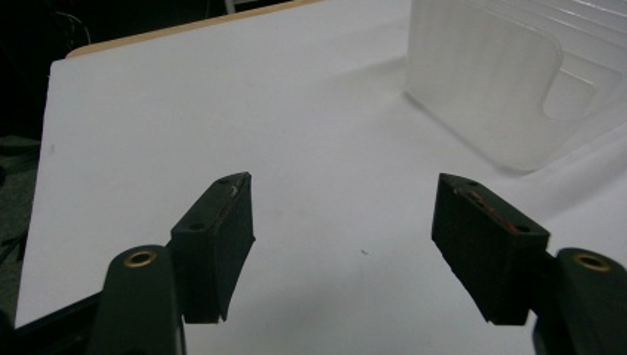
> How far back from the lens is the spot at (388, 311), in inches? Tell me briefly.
The depth of the spot at (388, 311) is 6.5 in.
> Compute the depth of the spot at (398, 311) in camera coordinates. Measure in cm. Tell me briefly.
The camera sees the spot at (398, 311) at a depth of 16.4 cm.
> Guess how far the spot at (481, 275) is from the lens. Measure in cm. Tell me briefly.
Looking through the camera, the spot at (481, 275) is about 8.1 cm away.
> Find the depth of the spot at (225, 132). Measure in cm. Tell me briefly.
The z-distance from the camera to the spot at (225, 132) is 26.2 cm.
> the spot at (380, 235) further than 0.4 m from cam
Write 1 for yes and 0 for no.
0
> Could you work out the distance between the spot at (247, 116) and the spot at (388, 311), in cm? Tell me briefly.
A string stretched from the spot at (247, 116) to the spot at (388, 311) would measure 19.0 cm.
